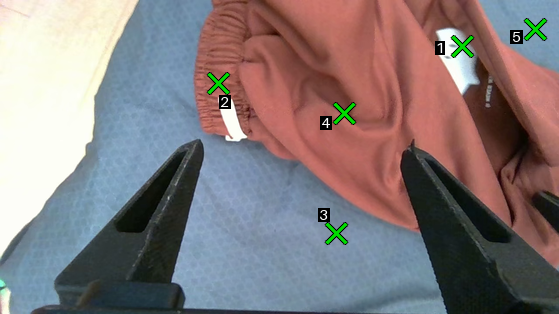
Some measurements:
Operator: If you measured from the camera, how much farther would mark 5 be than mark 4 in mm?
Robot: Depth difference is 92 millimetres.
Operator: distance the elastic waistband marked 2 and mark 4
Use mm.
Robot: My estimate is 99 millimetres.
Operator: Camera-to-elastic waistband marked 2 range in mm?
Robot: 207 millimetres or so.
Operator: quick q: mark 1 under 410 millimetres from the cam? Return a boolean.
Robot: true
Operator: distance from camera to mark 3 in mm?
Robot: The camera is 268 millimetres from mark 3.
